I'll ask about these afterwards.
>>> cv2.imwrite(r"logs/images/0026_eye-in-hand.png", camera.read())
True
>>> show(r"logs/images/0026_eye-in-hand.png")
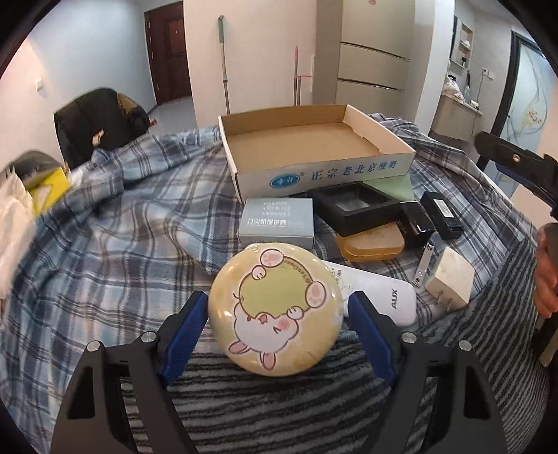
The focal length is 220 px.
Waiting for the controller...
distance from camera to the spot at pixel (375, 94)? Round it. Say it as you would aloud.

one hundred seven centimetres

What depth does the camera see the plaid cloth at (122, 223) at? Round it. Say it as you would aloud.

twenty-one centimetres

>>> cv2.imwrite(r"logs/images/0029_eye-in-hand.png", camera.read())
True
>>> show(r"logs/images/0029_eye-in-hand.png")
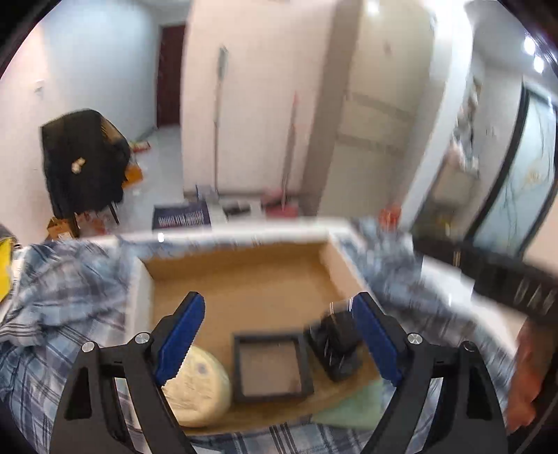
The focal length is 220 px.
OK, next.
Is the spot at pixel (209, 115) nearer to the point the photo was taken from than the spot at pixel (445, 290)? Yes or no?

no

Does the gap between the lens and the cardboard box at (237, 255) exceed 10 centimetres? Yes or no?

yes

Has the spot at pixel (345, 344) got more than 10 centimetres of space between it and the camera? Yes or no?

yes

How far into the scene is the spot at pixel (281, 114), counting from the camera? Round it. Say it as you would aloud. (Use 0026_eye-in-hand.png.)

thirty-three centimetres

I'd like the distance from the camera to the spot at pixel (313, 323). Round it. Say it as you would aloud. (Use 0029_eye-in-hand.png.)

twenty-one centimetres

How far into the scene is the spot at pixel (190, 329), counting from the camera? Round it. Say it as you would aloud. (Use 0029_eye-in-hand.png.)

eight centimetres

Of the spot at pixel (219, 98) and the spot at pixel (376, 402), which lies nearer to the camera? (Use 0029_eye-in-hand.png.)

the spot at pixel (376, 402)

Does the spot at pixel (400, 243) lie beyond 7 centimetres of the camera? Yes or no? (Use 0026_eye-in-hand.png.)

yes

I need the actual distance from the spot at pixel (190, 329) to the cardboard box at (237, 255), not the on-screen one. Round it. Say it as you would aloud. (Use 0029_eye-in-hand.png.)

seventeen centimetres

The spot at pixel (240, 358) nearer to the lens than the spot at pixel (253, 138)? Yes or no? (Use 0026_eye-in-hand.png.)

yes

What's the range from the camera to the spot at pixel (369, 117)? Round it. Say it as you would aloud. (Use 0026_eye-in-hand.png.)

thirty centimetres

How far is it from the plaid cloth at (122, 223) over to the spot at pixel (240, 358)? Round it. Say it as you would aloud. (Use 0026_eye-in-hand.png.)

twenty-two centimetres

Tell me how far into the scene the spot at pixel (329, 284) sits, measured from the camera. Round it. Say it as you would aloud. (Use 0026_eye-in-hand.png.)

ten centimetres

